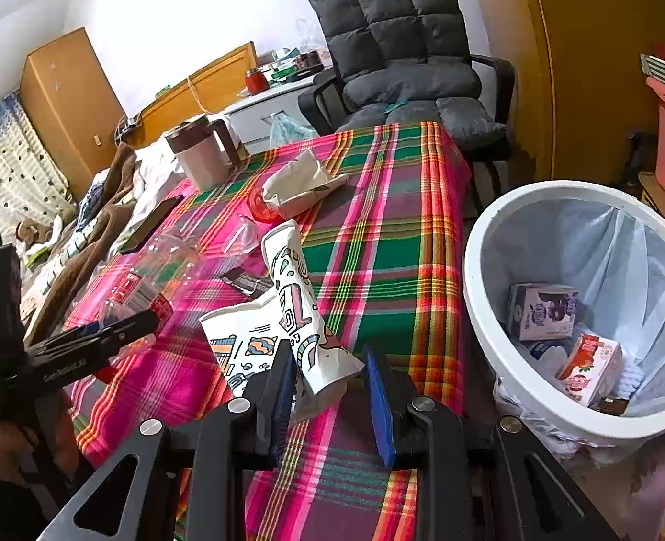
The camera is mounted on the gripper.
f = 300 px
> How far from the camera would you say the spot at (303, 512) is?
4.5in.
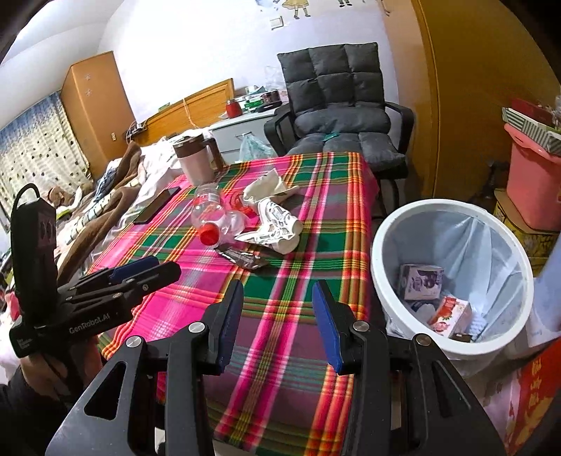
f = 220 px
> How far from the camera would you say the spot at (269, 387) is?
6.0in.
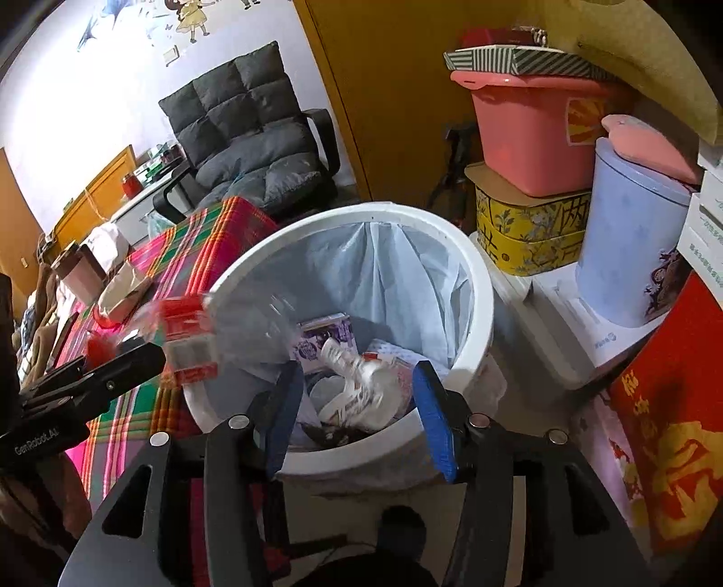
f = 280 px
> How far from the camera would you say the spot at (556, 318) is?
14.2in.
